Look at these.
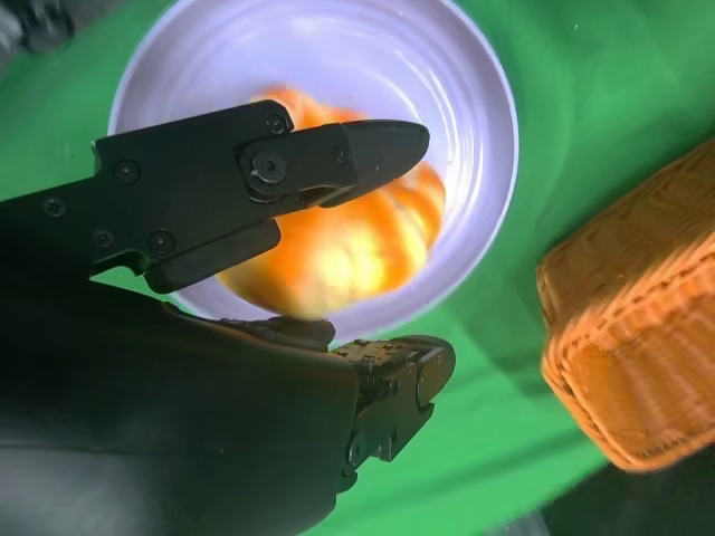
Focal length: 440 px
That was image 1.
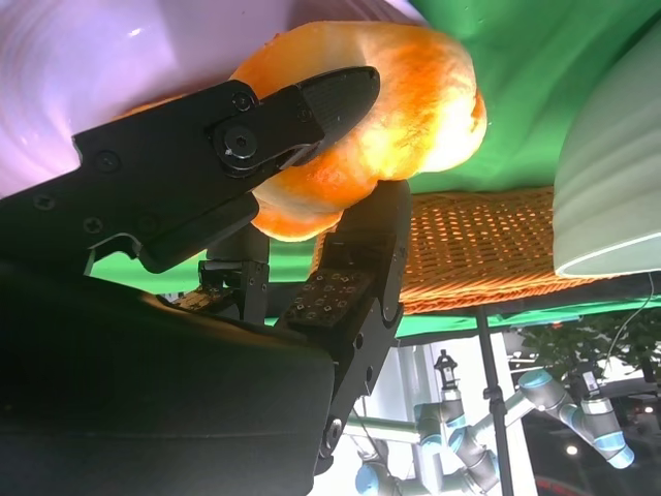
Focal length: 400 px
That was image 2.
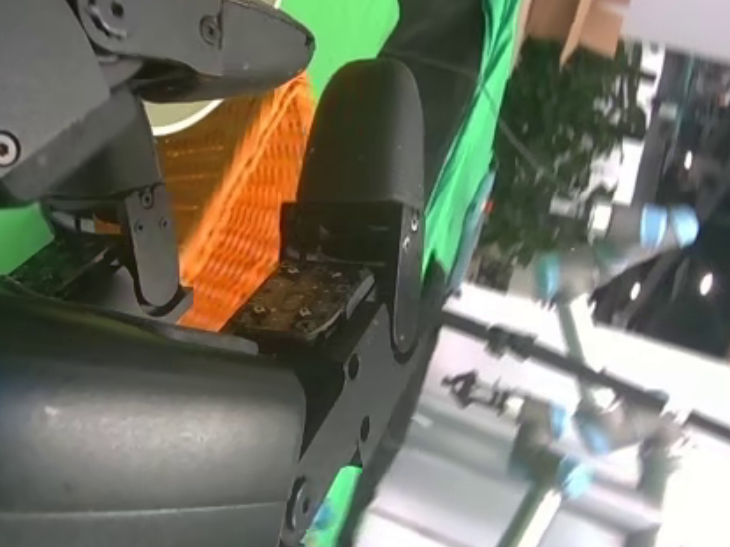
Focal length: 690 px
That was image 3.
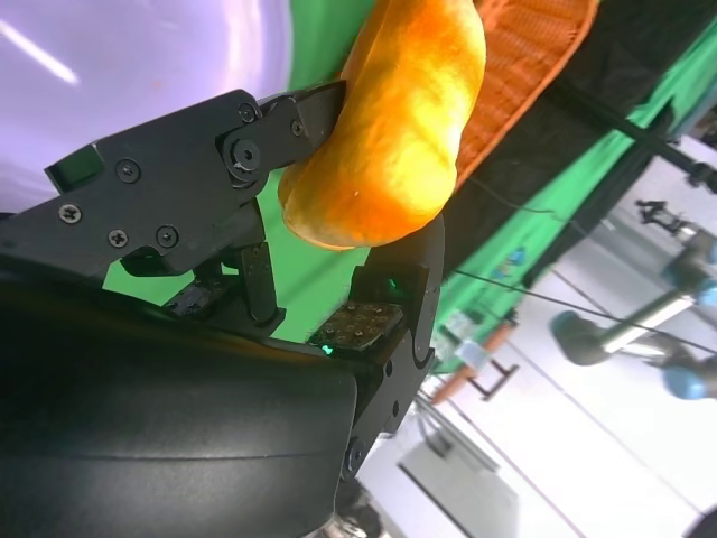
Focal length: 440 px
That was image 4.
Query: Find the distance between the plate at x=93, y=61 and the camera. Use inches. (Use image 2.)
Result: 5.6 in
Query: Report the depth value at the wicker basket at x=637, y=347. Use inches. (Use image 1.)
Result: 12.4 in
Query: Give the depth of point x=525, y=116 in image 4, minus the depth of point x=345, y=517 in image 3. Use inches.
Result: -15.4 in
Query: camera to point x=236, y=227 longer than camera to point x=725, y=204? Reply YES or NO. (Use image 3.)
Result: NO
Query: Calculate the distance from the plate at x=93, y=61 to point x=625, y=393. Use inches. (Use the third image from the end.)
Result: 229.1 in
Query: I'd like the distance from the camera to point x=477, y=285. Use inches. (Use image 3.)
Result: 81.2 in
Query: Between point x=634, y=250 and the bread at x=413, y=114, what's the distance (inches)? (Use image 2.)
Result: 8.1 in
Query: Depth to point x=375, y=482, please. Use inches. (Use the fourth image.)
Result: 65.7 in
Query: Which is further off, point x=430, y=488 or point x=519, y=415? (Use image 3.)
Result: Point x=430, y=488
